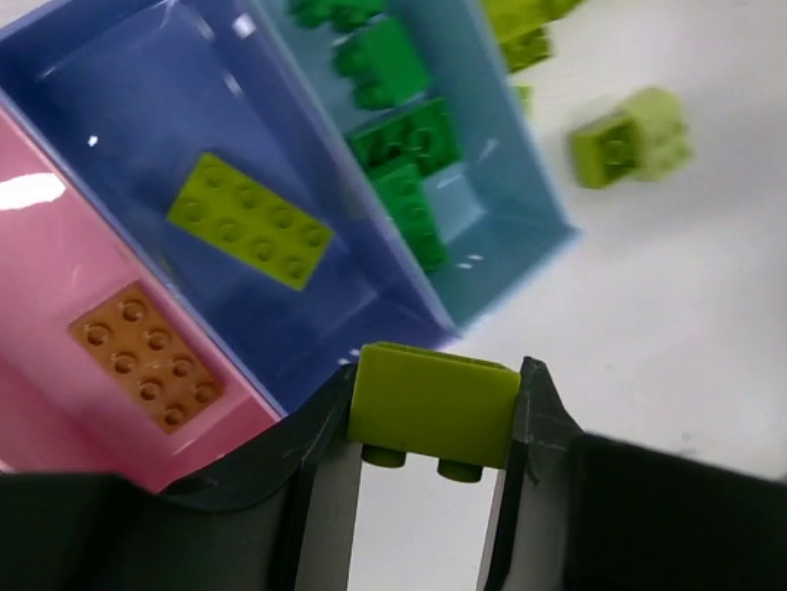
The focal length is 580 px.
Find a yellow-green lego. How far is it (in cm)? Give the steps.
Location: (223, 207)
Edge pixels: (185, 184), (319, 261)
Span in pixels = sqrt((319 - 185)^2 + (261 - 184)^2) = 155 px
Actual span ≈ 6.3 cm
Distance from the camera = focal length * actual span / span in pixels = 580 * 6.3 / 155 = 23.6 cm
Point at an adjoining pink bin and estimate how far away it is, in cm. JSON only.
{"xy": [37, 406], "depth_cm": 22.4}
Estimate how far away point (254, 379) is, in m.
0.208
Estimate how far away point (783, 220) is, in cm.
44.3
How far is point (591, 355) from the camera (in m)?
0.384
